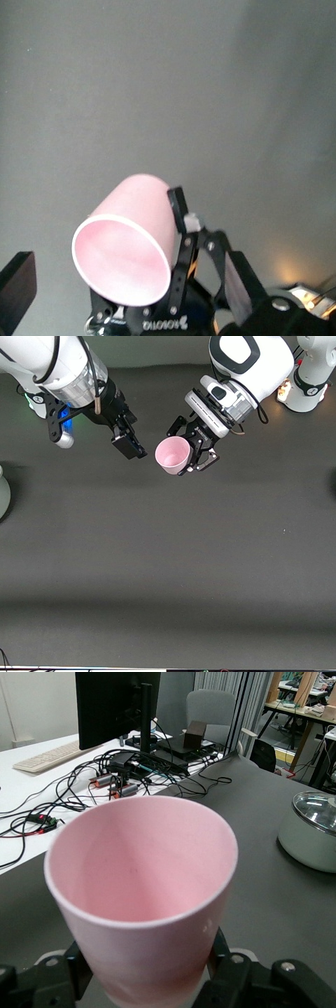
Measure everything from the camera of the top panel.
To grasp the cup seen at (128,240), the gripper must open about 3 in.
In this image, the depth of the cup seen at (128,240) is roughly 11 in.
